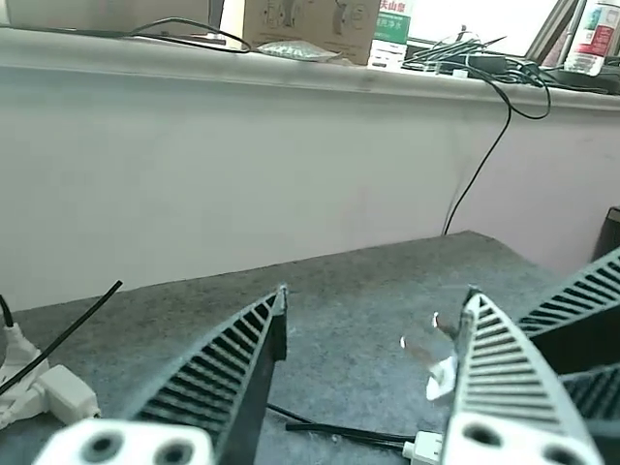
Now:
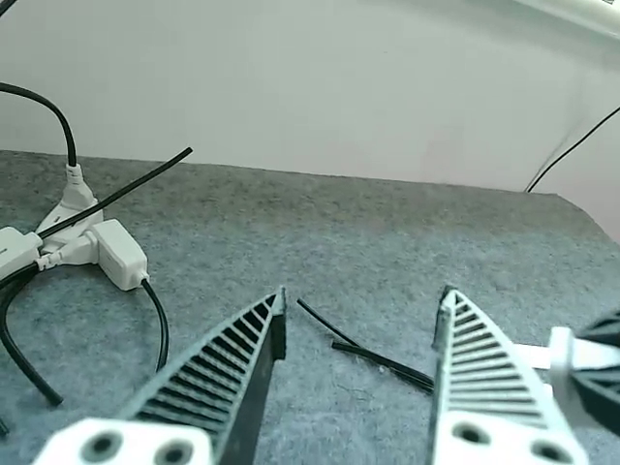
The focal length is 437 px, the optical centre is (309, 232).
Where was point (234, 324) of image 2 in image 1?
on the gripper
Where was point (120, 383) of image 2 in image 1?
hidden
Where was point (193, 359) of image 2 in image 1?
on the gripper
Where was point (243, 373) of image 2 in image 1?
on the gripper
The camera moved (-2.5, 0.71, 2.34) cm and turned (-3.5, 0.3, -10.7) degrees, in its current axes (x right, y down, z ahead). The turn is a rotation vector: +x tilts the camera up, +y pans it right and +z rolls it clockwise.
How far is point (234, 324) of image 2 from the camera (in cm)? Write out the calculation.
In image 1: it moves with the camera, so can't triangulate
Depth by eye ≈ 10.9 cm
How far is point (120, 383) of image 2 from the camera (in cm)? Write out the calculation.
In image 1: hidden, so can't triangulate
Depth by eye ≈ 25.3 cm
